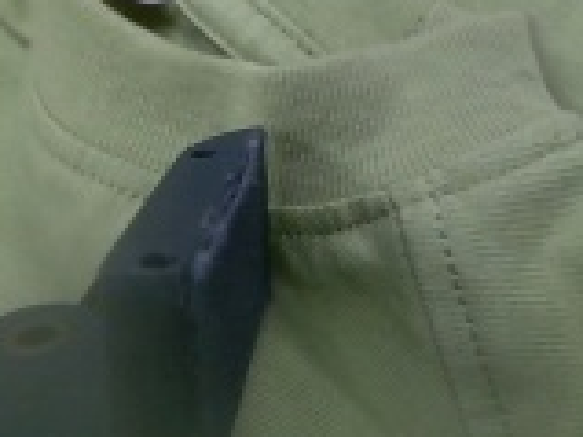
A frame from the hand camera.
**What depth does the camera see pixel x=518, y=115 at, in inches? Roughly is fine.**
about 4 in

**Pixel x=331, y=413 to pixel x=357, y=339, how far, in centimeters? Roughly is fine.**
about 1 cm

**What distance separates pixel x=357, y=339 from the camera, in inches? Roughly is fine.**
about 4 in

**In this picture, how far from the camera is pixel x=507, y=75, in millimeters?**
about 102 mm

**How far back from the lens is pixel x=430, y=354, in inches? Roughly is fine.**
about 4 in

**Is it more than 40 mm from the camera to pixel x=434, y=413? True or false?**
true

